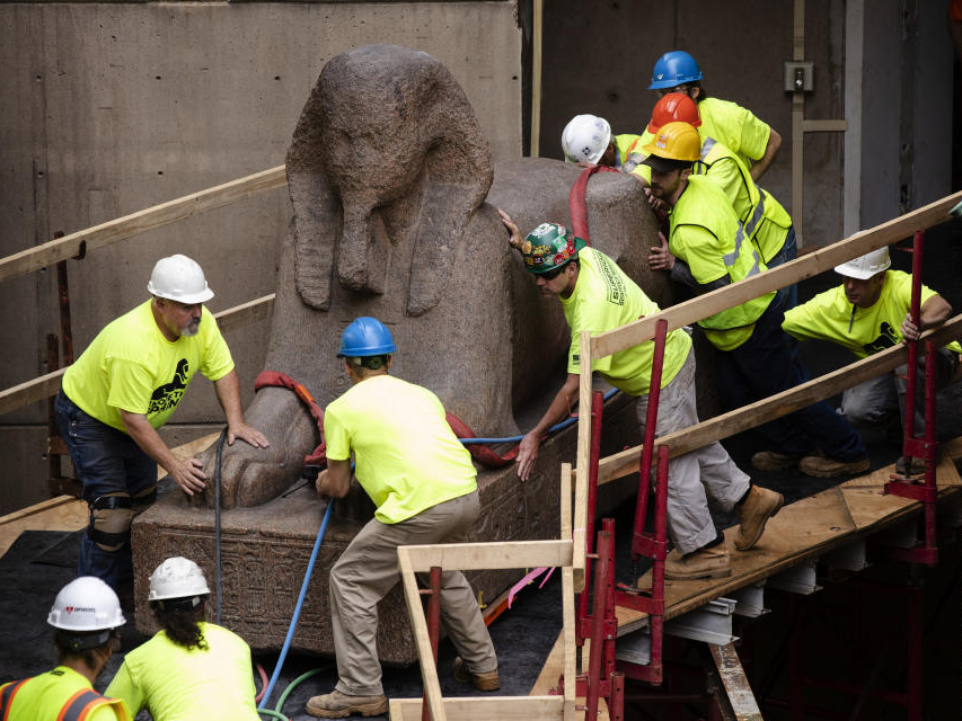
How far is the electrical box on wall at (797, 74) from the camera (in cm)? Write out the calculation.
Opposite edges: (799, 60), (799, 93)
Actual span ≈ 27.9 cm
Span in the image = 93 - 60 = 33 px
Focal length ≈ 3220 px
Distance = focal length · actual span / span in the image = 3220 · 27.9 / 33 = 2722.4 cm
